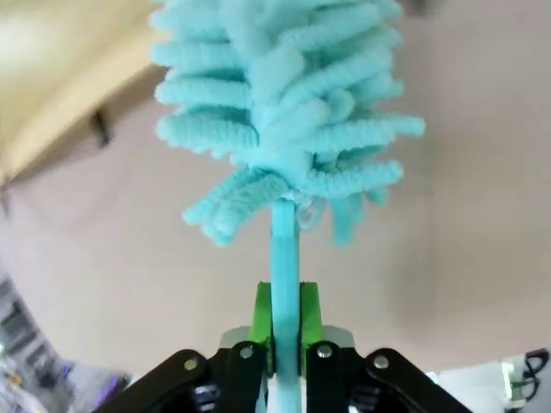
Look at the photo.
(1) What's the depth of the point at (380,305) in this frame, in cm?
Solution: It's 38.0 centimetres away.
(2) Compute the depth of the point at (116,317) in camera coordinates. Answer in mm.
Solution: 563 millimetres or so.
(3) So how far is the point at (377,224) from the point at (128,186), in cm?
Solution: Straight line: 32.6 centimetres.
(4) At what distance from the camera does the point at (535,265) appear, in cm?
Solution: It's about 29.9 centimetres away.
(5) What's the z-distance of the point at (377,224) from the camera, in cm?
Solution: 34.5 centimetres or so.
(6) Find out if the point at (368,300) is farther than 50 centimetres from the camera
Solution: nope
